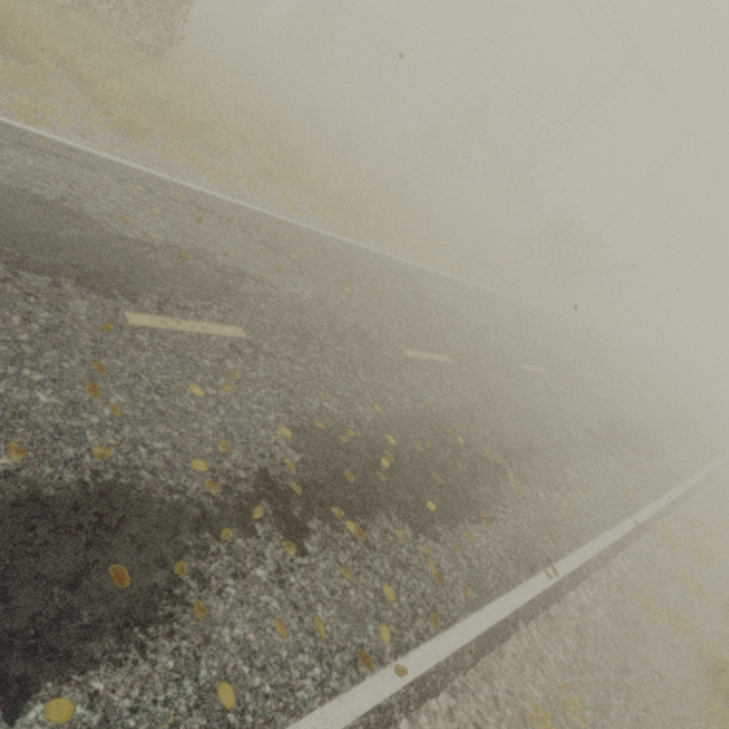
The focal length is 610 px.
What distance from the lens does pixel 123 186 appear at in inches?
306

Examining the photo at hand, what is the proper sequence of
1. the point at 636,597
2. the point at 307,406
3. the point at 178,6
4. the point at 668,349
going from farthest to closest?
the point at 668,349
the point at 178,6
the point at 636,597
the point at 307,406

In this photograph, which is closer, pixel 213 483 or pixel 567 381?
pixel 213 483

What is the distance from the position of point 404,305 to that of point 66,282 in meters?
7.06

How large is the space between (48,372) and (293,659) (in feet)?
8.89

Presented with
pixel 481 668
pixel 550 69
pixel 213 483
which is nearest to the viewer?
pixel 213 483

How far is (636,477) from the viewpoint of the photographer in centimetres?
1346

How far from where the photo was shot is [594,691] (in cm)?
703

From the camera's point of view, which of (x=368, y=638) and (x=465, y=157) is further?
(x=465, y=157)

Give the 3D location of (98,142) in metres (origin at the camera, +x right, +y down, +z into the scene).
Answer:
(-3.99, -3.35, 8.72)

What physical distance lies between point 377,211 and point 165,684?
13.8 metres

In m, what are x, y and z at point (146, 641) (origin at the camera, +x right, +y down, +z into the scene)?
(-1.28, 1.58, 3.88)

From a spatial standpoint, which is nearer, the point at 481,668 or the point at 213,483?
the point at 213,483

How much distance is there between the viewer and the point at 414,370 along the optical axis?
9.49 metres

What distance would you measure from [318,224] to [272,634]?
9.57 m

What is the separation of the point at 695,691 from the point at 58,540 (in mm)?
8212

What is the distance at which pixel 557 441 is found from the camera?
38.2ft

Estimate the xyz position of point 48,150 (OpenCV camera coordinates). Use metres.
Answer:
(-3.92, -2.67, 7.22)

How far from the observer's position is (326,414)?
6.90 metres

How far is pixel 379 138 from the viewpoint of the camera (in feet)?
96.8

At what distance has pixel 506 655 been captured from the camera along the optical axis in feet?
21.0
